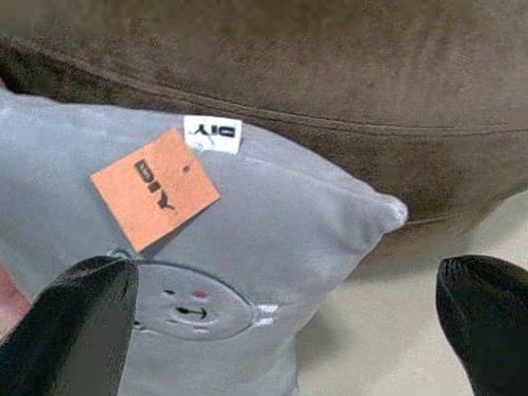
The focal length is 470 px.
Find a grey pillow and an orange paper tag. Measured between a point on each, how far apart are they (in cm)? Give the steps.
Grey pillow: pixel (232, 283), depth: about 24.2 cm
Orange paper tag: pixel (157, 186), depth: about 21.4 cm
Gap across the image: about 5.8 cm
Depth gap = 24.2 - 21.4 = 2.8 cm
Distance = sqrt(gap across the image^2 + depth gap^2) = sqrt(5.8^2 + 2.8^2) = 6.4 cm
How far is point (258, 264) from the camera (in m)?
0.233
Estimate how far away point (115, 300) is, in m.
0.087
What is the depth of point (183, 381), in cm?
38.1
